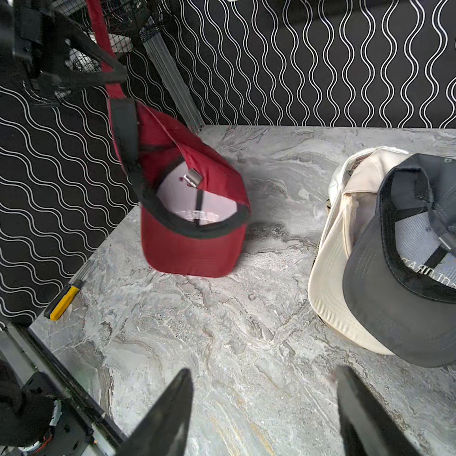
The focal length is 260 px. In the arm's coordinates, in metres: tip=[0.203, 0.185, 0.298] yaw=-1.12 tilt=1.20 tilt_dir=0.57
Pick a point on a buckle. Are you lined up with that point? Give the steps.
Buckle: at (192, 178)
Where the gripper would land if lowered straight down: (342, 452)
Gap right in the image ~ -0.157 m
Gap up in the image ~ 0.303 m
Image right, in the arm's axes = (cos(yaw), sin(yaw)) = (cos(-1.12), sin(-1.12)) = (0.436, -0.900)
Image up, in the arm's axes = (-sin(yaw), cos(yaw)) = (0.900, 0.436)
Move = gap right * image right + gap up * image up = -0.157 * (0.436, -0.900) + 0.303 * (0.900, 0.436) = (0.204, 0.273) m
New position = tip + move = (0.203, 0.185) + (0.204, 0.273) = (0.407, 0.458) m
Length of the move = sqrt(0.204**2 + 0.273**2) = 0.341 m
Lined up (within 0.02 m)? 0.341 >= 0.02, so no
